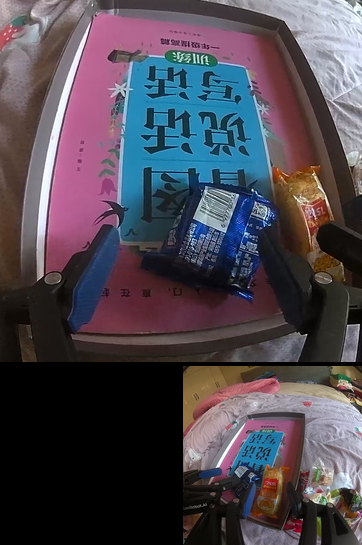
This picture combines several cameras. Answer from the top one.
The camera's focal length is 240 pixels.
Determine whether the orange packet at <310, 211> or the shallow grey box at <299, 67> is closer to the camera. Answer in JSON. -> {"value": "orange packet"}
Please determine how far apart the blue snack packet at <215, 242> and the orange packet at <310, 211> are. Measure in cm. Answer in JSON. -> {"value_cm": 7.1}
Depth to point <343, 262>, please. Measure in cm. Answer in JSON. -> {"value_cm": 10.6}
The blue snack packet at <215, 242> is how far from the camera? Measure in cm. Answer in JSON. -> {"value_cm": 13.5}
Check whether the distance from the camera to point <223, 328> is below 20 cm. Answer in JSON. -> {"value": true}
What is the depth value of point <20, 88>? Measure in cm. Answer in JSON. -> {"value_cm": 16.3}
